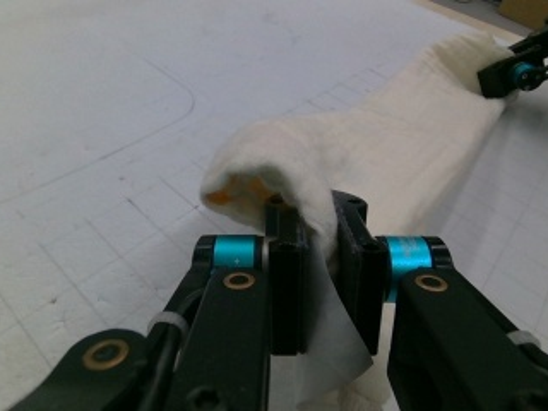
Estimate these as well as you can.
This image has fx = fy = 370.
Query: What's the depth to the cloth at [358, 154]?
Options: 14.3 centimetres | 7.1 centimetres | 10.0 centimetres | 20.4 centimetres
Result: 20.4 centimetres
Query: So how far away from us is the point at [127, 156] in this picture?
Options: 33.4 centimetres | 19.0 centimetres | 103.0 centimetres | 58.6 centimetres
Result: 19.0 centimetres
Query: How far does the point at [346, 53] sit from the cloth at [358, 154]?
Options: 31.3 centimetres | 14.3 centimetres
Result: 14.3 centimetres
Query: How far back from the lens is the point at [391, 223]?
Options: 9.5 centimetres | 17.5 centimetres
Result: 17.5 centimetres
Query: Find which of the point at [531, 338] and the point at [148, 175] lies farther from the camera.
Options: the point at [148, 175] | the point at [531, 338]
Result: the point at [148, 175]
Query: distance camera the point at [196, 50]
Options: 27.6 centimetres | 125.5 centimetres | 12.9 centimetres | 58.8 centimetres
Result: 27.6 centimetres
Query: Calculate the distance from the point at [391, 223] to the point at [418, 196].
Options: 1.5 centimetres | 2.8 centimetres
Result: 2.8 centimetres
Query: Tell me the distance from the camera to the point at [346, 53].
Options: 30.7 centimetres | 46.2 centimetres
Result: 30.7 centimetres
